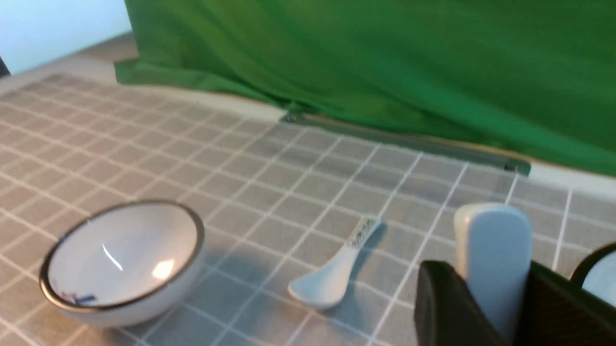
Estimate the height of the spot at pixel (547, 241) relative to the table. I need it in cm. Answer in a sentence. Relative to the table, the height of the spot at pixel (547, 241) is 0.0 centimeters.
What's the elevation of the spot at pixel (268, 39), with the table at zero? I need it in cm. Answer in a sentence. Measured up from the table, the spot at pixel (268, 39) is at 8.0 centimeters.
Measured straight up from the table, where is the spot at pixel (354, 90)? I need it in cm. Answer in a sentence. Relative to the table, the height of the spot at pixel (354, 90) is 3.4 centimeters.
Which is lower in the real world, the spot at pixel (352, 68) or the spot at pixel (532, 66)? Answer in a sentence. The one that's lower is the spot at pixel (352, 68).
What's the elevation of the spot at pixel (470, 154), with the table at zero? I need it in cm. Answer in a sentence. Measured up from the table, the spot at pixel (470, 154) is at 0.0 centimeters.
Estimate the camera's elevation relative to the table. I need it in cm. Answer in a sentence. The camera is 26.9 centimeters above the table.
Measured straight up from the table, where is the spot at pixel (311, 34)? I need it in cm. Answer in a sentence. Measured up from the table, the spot at pixel (311, 34) is at 9.4 centimeters.
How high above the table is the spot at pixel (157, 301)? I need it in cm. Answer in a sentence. Measured up from the table, the spot at pixel (157, 301) is at 4.3 centimeters.
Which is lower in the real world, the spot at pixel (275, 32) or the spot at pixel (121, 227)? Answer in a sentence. Of the spot at pixel (275, 32) and the spot at pixel (121, 227), the spot at pixel (121, 227) is lower.
